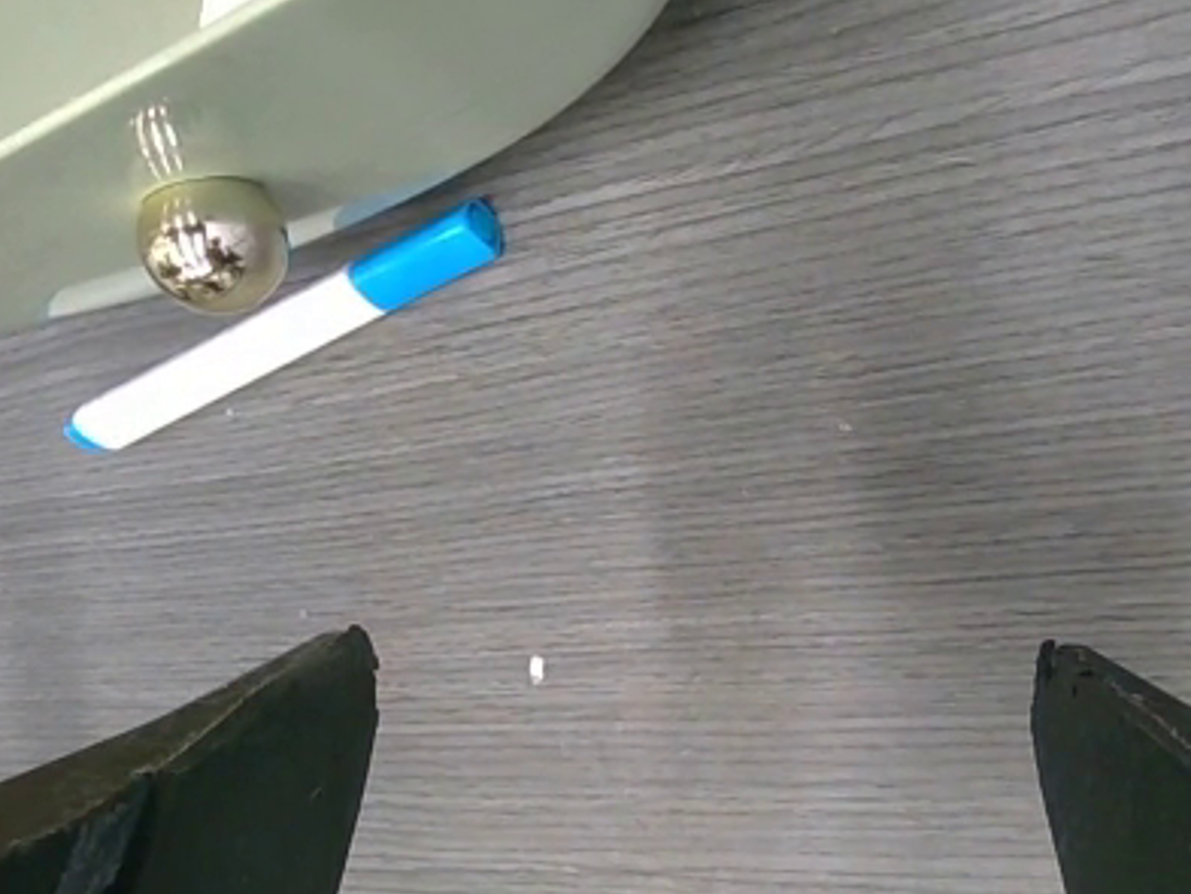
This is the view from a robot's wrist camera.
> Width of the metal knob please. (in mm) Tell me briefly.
22 millimeters, roughly.
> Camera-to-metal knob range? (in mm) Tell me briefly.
The metal knob sits about 184 millimeters away.
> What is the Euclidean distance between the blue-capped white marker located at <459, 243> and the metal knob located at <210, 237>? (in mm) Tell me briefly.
I get 55 millimeters.
